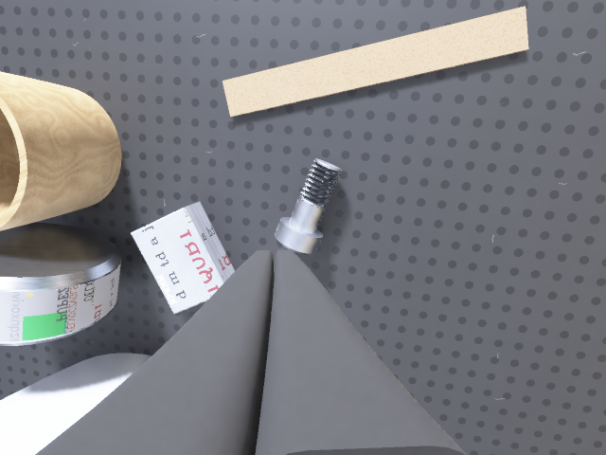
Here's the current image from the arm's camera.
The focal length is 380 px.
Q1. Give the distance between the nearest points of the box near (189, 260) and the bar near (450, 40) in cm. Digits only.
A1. 5.3

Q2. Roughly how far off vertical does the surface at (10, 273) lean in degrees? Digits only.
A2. 2

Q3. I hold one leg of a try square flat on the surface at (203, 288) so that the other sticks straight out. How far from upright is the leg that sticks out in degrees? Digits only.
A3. 0

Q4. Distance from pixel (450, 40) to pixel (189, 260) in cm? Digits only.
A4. 17.5

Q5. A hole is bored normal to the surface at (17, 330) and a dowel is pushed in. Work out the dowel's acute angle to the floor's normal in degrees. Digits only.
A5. 38

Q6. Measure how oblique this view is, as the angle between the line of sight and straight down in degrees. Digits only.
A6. 16

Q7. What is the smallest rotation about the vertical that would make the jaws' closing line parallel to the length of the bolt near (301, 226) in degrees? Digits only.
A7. 67

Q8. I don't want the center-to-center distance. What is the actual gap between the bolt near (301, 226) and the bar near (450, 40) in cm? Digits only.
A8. 3.2

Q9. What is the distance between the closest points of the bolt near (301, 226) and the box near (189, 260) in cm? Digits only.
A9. 3.7

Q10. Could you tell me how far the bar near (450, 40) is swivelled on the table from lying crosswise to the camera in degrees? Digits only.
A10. 11

